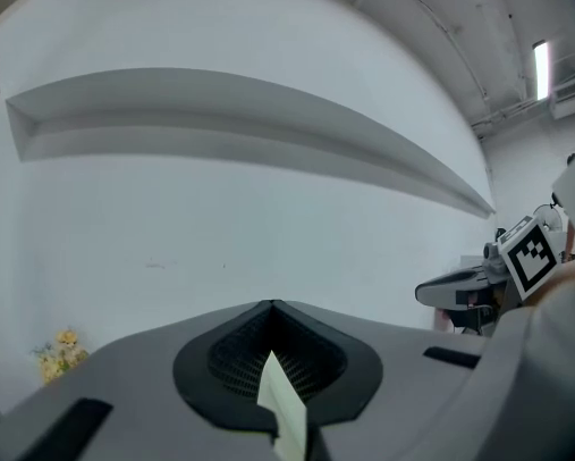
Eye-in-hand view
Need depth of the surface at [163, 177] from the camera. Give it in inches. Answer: 14 inches.
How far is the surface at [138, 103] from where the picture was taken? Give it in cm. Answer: 30 centimetres.
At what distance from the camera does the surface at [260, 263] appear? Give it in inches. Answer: 18 inches.
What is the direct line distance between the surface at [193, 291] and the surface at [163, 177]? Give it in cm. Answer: 31 centimetres.
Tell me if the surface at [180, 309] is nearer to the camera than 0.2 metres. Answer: Nope.
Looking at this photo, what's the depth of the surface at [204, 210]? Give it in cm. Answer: 41 centimetres.
